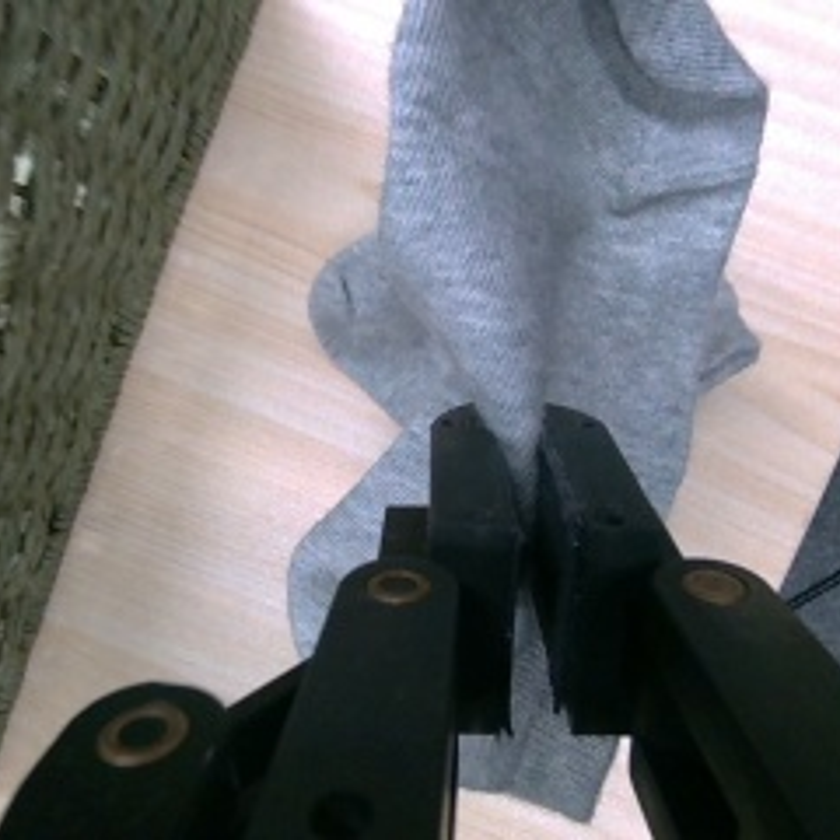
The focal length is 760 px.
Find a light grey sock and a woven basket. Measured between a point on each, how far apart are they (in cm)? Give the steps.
Light grey sock: at (617, 309), depth ≈ 15.9 cm
Woven basket: at (26, 110), depth ≈ 13.7 cm
Difference in the image plane ≈ 11.7 cm
Depth difference = 15.9 - 13.7 = 2.2 cm
Distance = √(difference in the image plane² + depth difference²) = √(11.7² + 2.2²) = 11.9 cm
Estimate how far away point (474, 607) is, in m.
0.080
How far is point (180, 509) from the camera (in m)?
0.221
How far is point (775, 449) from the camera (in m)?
0.205
